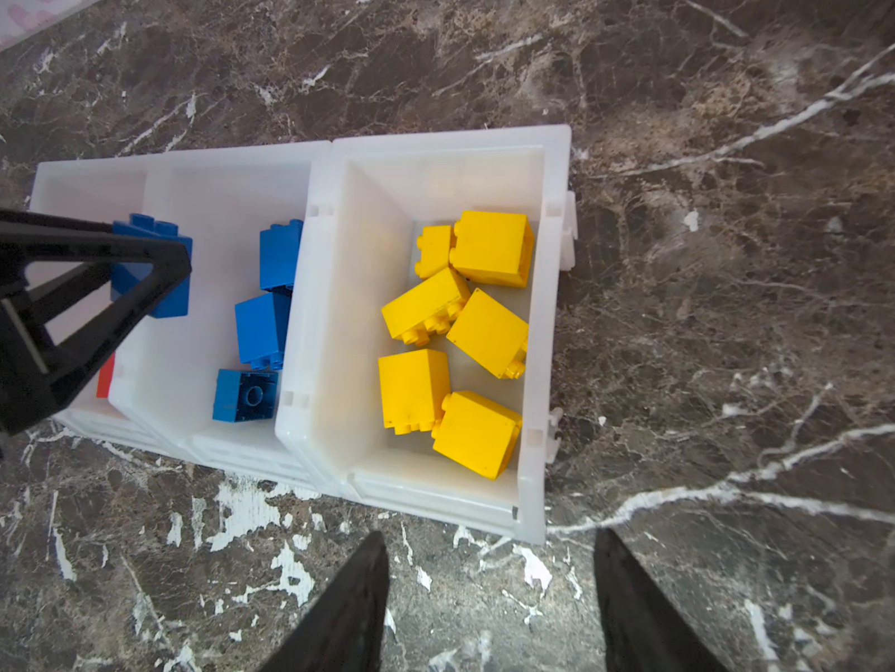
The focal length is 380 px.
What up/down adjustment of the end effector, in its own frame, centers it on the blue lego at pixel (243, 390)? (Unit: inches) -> Shift 2.3 in down.
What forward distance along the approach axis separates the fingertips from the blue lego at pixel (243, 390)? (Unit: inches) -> Approximately 6.0 in.
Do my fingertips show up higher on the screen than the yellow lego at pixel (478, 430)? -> No.
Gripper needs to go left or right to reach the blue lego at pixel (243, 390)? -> Left, I think.
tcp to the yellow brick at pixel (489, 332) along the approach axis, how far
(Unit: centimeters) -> Around 12.3 cm to go.
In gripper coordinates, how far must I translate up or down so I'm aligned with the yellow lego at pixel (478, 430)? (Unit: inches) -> It's 1.8 in down in the gripper's frame.
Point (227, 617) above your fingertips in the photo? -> No.
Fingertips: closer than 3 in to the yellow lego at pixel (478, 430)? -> No.
